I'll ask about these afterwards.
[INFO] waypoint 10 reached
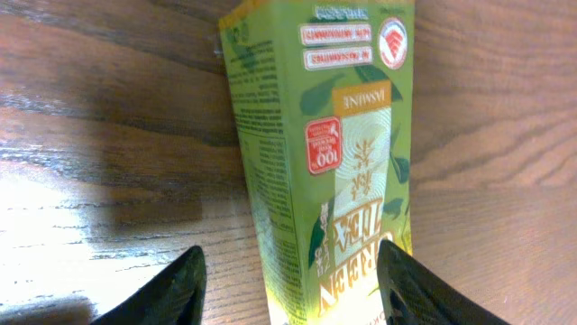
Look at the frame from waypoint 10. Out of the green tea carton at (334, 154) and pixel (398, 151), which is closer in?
green tea carton at (334, 154)
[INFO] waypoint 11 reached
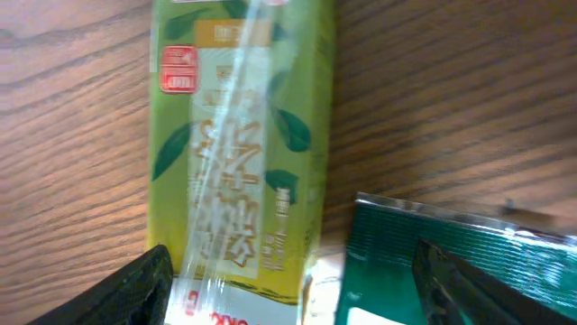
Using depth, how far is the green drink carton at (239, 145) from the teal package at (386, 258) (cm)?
7.3
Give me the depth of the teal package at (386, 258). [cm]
11.5
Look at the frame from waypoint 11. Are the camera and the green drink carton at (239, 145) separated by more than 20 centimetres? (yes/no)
no
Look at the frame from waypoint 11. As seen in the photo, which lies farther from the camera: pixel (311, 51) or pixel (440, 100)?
pixel (440, 100)
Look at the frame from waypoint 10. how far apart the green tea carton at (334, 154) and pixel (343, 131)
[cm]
0.7
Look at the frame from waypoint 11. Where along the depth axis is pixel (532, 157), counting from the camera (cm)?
10.3
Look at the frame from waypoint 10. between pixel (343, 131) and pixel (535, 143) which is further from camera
pixel (535, 143)
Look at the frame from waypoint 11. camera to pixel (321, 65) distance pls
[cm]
9.6
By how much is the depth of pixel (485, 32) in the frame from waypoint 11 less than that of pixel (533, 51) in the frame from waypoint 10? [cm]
9.5
